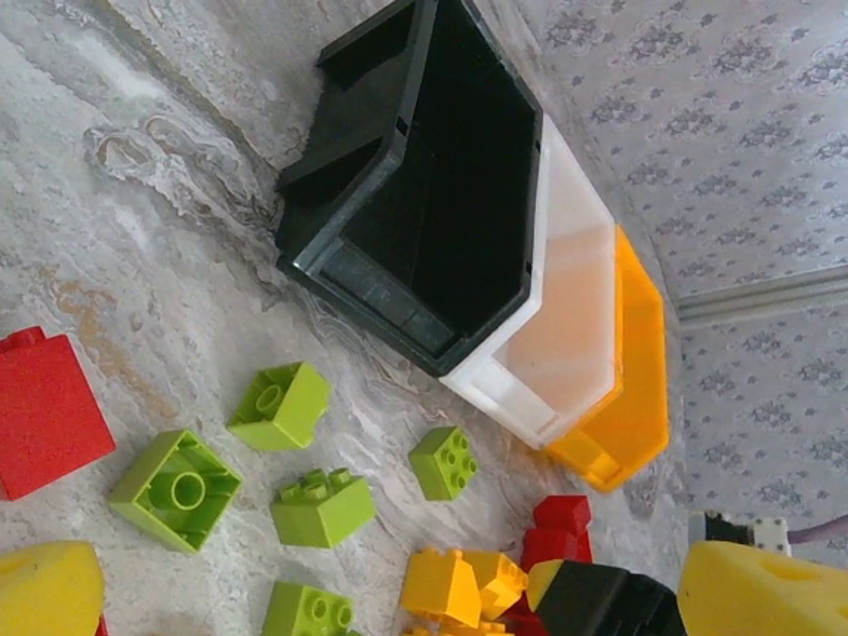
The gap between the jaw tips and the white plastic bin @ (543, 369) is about 34.4 centimetres.
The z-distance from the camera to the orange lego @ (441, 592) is 30.0 centimetres.
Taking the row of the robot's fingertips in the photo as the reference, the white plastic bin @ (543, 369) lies above it.
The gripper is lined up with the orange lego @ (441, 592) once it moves 2.8 centimetres to the right and 16.8 centimetres down.
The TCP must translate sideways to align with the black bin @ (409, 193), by 1.3 centimetres to the right.
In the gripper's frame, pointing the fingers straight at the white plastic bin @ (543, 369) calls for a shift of 11.1 centimetres to the right and 11.6 centimetres down.
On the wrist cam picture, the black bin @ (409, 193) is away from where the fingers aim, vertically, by 0.6 centimetres up.
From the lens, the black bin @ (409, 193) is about 36.9 centimetres away.
